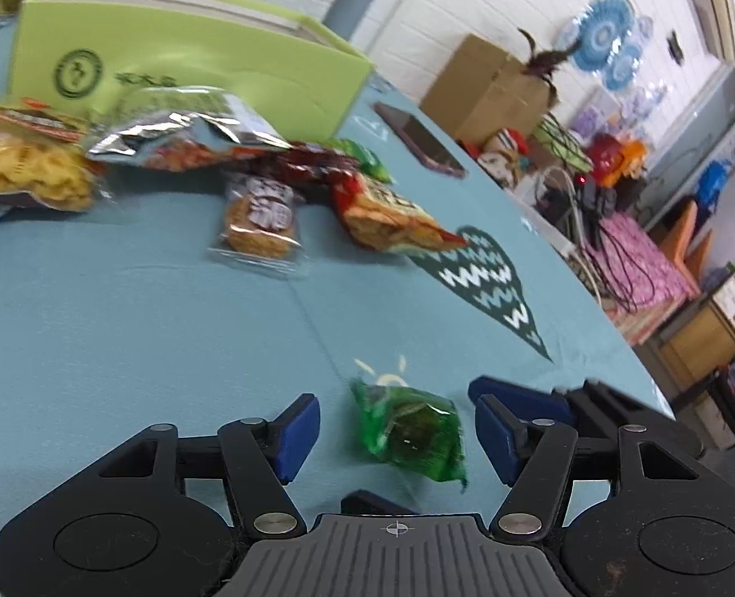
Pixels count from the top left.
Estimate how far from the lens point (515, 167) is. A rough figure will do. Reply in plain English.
I'd estimate 34 inches.
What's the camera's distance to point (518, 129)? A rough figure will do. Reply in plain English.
38 inches.
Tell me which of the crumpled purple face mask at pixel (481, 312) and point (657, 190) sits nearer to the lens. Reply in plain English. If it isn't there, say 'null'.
null
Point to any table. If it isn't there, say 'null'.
(116, 335)
